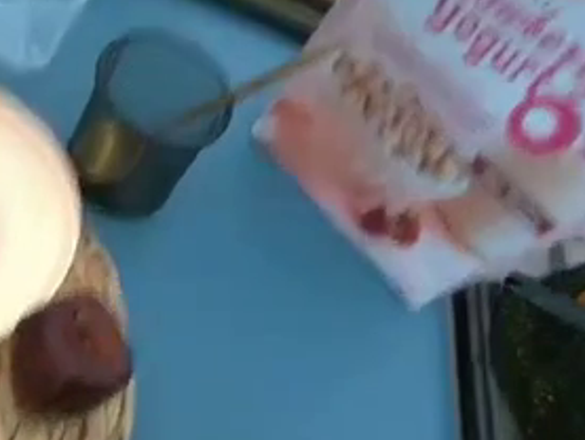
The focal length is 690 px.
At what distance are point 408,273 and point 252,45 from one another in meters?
0.244

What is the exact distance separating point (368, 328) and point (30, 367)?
27.5 centimetres

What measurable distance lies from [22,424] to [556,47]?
357 mm

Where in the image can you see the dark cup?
(146, 121)

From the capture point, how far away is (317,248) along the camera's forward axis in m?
0.538

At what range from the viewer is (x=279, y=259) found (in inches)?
20.21

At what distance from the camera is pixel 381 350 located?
52.1 cm

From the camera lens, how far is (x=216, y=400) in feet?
1.412

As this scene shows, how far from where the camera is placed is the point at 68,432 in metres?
0.364

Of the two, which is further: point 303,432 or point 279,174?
point 279,174

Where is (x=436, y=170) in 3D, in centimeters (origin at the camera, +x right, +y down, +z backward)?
(9.5, -3.4, -49.0)

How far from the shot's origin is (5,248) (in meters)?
0.382

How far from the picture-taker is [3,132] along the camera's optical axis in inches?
16.06

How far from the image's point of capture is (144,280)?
0.444 m

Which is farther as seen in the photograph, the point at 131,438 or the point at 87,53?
the point at 87,53

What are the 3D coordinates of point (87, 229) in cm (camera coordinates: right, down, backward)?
(-13.4, 0.6, -43.1)

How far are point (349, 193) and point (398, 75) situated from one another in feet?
0.350

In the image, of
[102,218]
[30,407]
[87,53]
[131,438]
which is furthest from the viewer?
[87,53]
